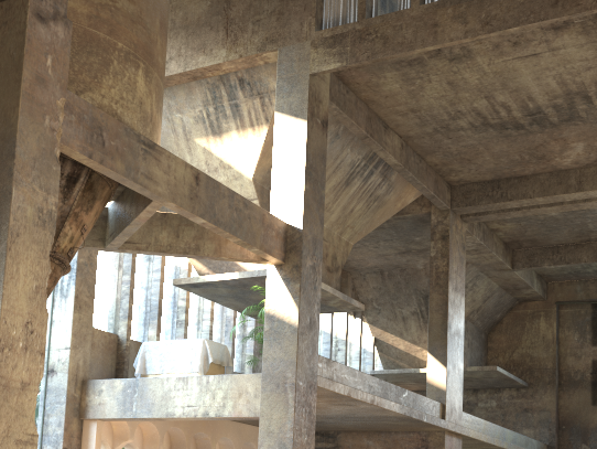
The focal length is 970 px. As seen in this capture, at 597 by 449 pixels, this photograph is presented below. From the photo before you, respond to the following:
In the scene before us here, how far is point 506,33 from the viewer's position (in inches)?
633

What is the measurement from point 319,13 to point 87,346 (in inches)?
275

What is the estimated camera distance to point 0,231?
8.78 meters

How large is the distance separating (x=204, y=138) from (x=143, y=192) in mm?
5879

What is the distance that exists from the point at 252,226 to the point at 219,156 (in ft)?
12.7

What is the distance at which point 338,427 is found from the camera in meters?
21.2

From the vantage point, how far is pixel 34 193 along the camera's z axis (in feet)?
29.9

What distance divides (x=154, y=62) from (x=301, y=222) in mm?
3723

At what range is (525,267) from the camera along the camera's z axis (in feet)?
88.1

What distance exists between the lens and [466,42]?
16.4m

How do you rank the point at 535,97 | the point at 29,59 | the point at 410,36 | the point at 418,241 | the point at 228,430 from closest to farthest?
the point at 29,59 < the point at 410,36 < the point at 535,97 < the point at 228,430 < the point at 418,241

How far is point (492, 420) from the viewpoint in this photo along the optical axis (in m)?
29.7

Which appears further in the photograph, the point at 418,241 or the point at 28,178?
the point at 418,241

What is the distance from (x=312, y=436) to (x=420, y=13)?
660cm

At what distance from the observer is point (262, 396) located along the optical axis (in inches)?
585

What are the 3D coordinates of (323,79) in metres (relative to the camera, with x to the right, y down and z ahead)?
(0.38, -2.32, 16.60)

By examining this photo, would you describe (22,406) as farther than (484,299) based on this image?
No

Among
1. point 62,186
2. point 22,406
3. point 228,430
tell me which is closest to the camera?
point 22,406

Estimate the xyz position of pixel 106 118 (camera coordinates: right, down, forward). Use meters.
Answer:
(-2.29, -1.25, 11.69)

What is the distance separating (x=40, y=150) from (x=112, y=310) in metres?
47.7

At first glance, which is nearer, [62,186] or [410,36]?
[62,186]

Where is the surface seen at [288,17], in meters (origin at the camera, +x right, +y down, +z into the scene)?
(-0.21, -3.34, 16.70)

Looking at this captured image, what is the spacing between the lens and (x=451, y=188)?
74.0ft
